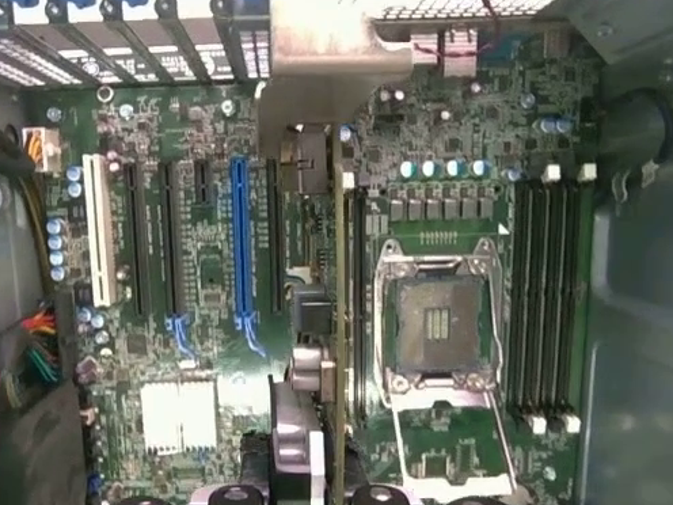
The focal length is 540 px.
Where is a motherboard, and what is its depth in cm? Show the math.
Location: (186, 246)
Opposite edges: (50, 260), (586, 279)
Span in pixels = sqrt((586 - 50)^2 + (279 - 260)^2) = 536 px
Real span: about 31.5 cm
Distance = focal length * real span / span in pixels = 540 * 31.5 / 536 = 31.7 cm
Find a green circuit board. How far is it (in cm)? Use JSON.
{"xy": [437, 118], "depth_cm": 30.1}
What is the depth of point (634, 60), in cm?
24.2
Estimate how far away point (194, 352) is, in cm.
32.3
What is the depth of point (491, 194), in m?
0.308
